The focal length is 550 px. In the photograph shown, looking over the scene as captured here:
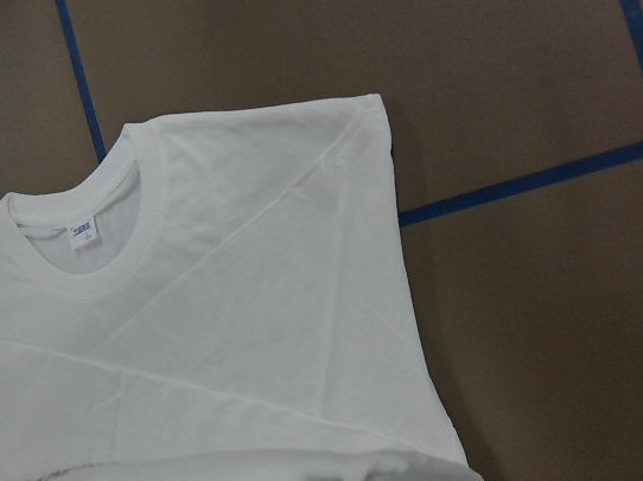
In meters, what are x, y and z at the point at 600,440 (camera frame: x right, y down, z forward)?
(0.173, 0.124, 0.350)

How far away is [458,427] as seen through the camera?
0.38m

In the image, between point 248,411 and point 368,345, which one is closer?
point 368,345

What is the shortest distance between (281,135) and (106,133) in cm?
16.2

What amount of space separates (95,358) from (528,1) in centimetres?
42.9

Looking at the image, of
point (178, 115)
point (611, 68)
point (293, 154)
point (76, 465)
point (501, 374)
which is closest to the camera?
point (611, 68)

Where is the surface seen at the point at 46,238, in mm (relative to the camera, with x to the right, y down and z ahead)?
(-243, -2, 479)

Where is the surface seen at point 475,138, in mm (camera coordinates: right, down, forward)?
(100, -67, 360)

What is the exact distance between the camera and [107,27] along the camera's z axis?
1.464 ft

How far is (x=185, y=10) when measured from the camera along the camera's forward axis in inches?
16.59

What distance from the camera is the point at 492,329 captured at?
36.5cm

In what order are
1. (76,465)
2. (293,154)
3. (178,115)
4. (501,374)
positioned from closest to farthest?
(501,374)
(293,154)
(178,115)
(76,465)

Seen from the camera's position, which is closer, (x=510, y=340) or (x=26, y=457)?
(x=510, y=340)

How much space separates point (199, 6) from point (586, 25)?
0.897ft

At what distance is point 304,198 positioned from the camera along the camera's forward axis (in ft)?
1.30

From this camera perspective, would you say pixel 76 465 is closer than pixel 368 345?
No

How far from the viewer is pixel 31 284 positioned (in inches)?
19.21

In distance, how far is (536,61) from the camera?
13.59 inches

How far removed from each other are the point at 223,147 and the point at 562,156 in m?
0.24

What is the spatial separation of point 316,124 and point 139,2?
0.19 m

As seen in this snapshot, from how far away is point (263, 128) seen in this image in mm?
404

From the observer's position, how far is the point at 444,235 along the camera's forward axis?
1.218ft

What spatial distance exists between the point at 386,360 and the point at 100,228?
0.859 ft
